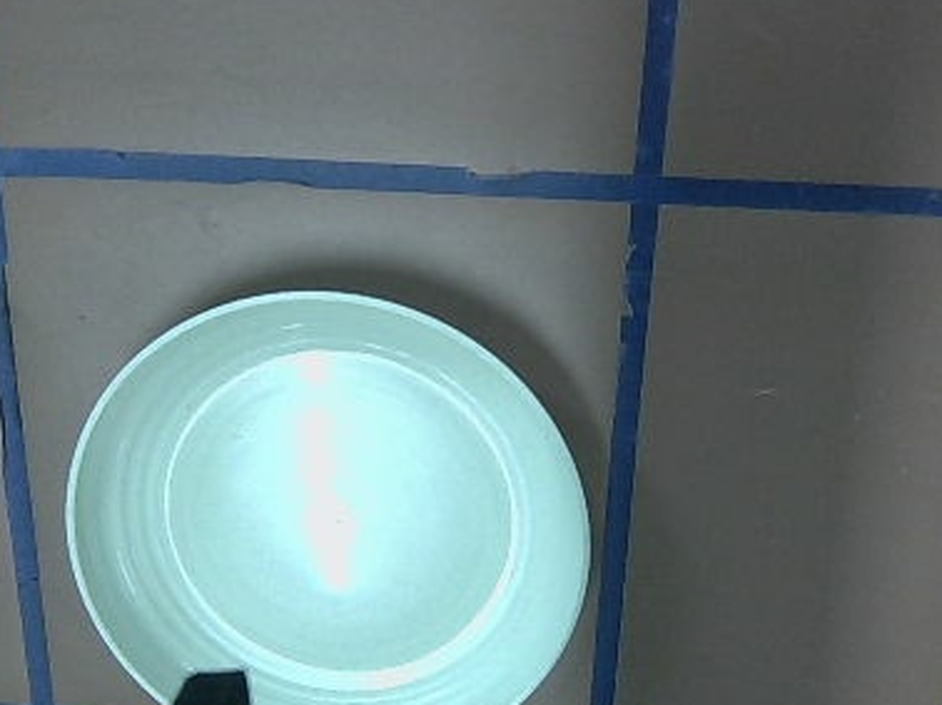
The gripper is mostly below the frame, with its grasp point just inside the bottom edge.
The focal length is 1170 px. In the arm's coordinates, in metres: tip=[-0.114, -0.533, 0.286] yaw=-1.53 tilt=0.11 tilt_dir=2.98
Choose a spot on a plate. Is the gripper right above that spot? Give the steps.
Plate: pixel (327, 499)
Where the gripper would land: (579, 291)
Gap right in the picture ≈ -0.097 m
Gap up in the picture ≈ -0.080 m
Picture right, in the arm's axes = (cos(yaw), sin(yaw)) = (cos(-1.53), sin(-1.53)) = (0.041, -0.999)
Picture up, in the arm's axes = (-sin(yaw), cos(yaw)) = (0.999, 0.041)
Move = gap right × picture right + gap up × picture up = -0.097 × (0.041, -0.999) + (-0.080) × (0.999, 0.041) = (-0.084, 0.094) m
New position = tip + move = (-0.114, -0.533) + (-0.084, 0.094) = (-0.198, -0.439) m
Length of the move = √((-0.084)² + 0.094²) = 0.126 m
Lined up (within 0.02 m)? 0.126 ≥ 0.02, so no
